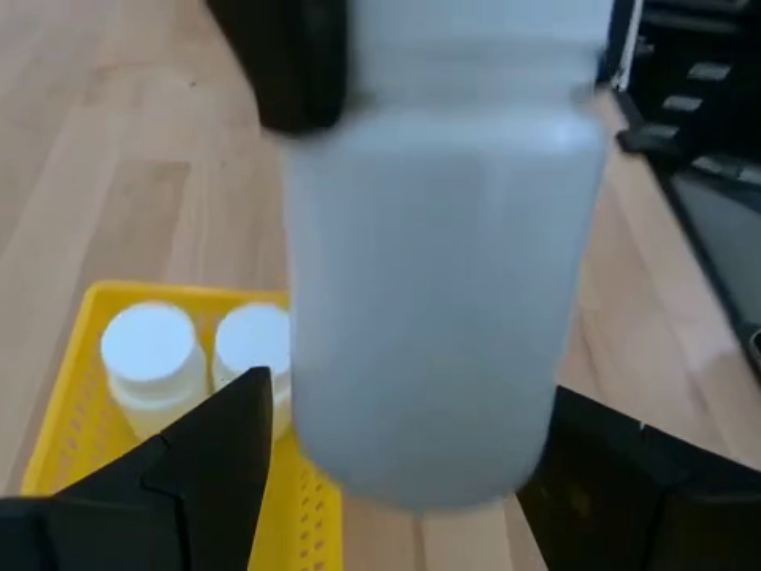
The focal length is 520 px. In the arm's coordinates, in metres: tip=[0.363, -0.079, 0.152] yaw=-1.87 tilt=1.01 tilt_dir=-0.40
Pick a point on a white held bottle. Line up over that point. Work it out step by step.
White held bottle: at (444, 272)
Where the gripper would land: (376, 380)
Offset right in the picture ≈ -0.007 m, after correcting for the viewing angle (in raw pixels, the point is right of the landing spot)
Offset up in the picture ≈ -0.017 m, after correcting for the viewing angle (in raw pixels, the point is above the landing spot)
Picture right, in the arm's axes = (cos(yaw), sin(yaw)) = (cos(-1.87), sin(-1.87)) = (-0.295, -0.956)
Picture up, in the arm's axes = (-sin(yaw), cos(yaw)) = (0.956, -0.295)
Move = offset right × picture right + offset up × picture up = -0.007 × (-0.295, -0.956) + (-0.017) × (0.956, -0.295) = (-0.014, 0.012) m
Goal = tip + move = (0.363, -0.079) + (-0.014, 0.012) = (0.349, -0.067) m
Length of the move = √((-0.014)² + 0.012²) = 0.018 m
Lined up already (within 0.02 m)? 0.018 < 0.02, so yes
